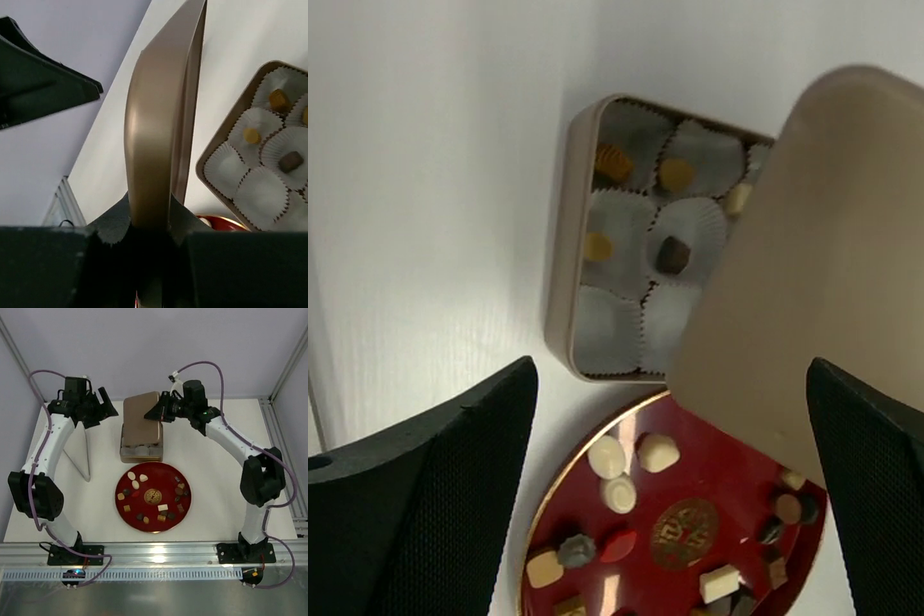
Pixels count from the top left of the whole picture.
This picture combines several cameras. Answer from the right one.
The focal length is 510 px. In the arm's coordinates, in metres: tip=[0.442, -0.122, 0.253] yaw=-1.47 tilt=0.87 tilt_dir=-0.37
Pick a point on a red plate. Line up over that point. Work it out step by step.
Red plate: at (713, 475)
Going straight down, the gripper lands at: (518, 299)
Offset right in the image ≈ 0.166 m
Offset up in the image ≈ -0.169 m
Image right, in the arm's axes = (cos(yaw), sin(yaw)) = (cos(-1.47), sin(-1.47)) = (0.101, -0.995)
Image up, in the arm's axes = (-sin(yaw), cos(yaw)) = (0.995, 0.101)
Move = offset right × image right + offset up × image up = 0.166 × (0.101, -0.995) + (-0.169) × (0.995, 0.101) = (-0.151, -0.182) m
Target = tip + move = (0.442, -0.122) + (-0.151, -0.182) = (0.291, -0.304) m
Length of the move = √((-0.151)² + (-0.182)²) = 0.236 m
Lined up to begin with (within 0.02 m)? 0.236 ≥ 0.02, so no
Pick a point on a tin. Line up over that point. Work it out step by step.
Tin: at (564, 244)
Going straight down, the gripper lands at: (518, 299)
Offset right in the image ≈ 0.027 m
Offset up in the image ≈ 0.038 m
Image right, in the arm's axes = (cos(yaw), sin(yaw)) = (cos(-1.47), sin(-1.47)) = (0.101, -0.995)
Image up, in the arm's axes = (-sin(yaw), cos(yaw)) = (0.995, 0.101)
Move = offset right × image right + offset up × image up = 0.027 × (0.101, -0.995) + 0.038 × (0.995, 0.101) = (0.041, -0.023) m
Target = tip + move = (0.442, -0.122) + (0.041, -0.023) = (0.483, -0.145) m
Length of the move = √(0.041² + (-0.023)²) = 0.047 m
Lined up to begin with (within 0.02 m)? 0.047 ≥ 0.02, so no
